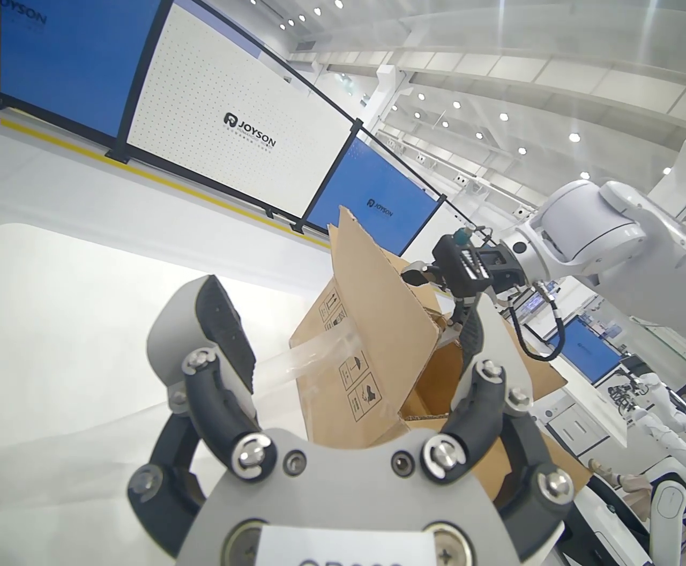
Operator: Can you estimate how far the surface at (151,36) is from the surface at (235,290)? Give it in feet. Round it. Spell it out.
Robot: seven feet
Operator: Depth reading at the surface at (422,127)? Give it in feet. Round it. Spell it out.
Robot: thirty feet
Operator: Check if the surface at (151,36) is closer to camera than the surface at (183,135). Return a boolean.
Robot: true
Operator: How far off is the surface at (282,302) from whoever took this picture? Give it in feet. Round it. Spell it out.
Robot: two feet
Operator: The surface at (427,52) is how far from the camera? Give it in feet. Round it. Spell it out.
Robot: twenty-six feet
